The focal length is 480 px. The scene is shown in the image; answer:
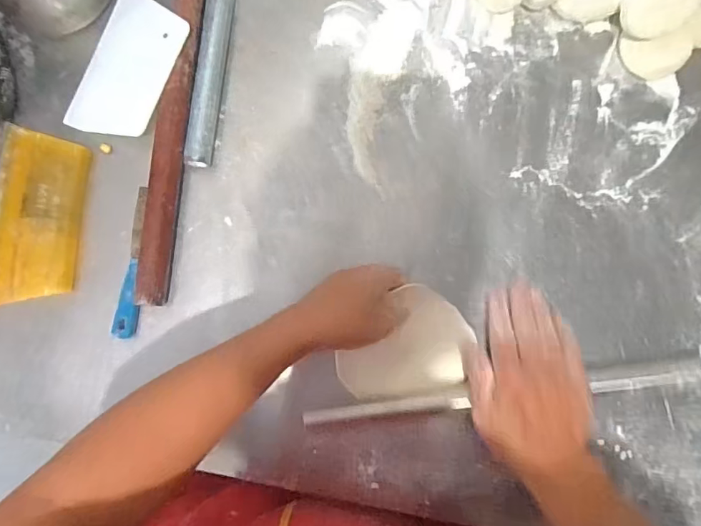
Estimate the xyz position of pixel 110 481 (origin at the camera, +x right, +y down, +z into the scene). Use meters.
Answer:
(-0.148, 0.133, 0.285)

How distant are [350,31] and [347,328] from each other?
0.301 m

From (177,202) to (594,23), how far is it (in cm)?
43.8

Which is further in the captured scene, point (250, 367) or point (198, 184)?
point (198, 184)

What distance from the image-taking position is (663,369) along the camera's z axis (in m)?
0.459

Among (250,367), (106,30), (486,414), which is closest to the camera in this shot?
(250,367)

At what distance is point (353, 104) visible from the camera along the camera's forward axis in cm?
47.6

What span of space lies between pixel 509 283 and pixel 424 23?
10.60 inches

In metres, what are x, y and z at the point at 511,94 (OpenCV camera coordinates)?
(0.151, -0.164, 0.488)

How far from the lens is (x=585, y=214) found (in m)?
0.485

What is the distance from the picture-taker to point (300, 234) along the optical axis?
468 mm

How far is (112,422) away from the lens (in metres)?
0.300

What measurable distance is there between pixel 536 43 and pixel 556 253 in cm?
20.5

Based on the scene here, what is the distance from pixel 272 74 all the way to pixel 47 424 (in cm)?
40.8

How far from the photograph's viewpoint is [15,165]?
45.0cm

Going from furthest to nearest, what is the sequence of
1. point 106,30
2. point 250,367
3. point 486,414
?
point 106,30, point 486,414, point 250,367

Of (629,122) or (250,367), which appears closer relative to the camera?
(250,367)

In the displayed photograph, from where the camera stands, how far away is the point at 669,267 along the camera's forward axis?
1.590 ft

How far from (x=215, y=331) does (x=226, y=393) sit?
0.136 metres

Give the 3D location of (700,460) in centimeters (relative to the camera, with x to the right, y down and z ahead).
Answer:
(29.8, 17.0, 47.3)

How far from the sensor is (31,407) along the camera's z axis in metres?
0.443

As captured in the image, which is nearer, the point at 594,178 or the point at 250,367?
the point at 250,367

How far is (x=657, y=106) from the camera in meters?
0.489
